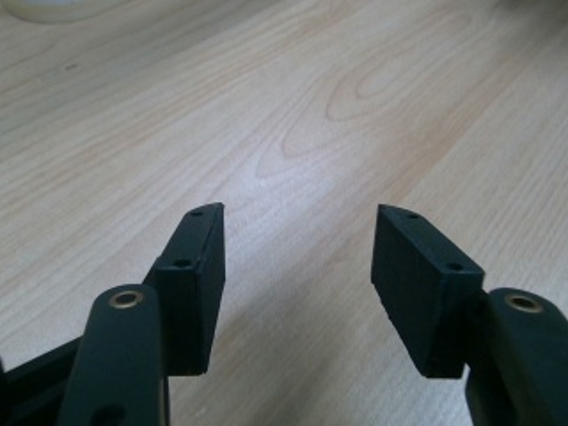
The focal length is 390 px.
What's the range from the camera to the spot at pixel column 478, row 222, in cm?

It's roughly 14.8cm from the lens.

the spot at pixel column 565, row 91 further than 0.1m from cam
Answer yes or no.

yes

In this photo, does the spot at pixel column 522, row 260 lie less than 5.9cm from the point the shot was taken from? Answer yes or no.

no

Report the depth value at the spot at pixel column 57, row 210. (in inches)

5.3in, roughly.

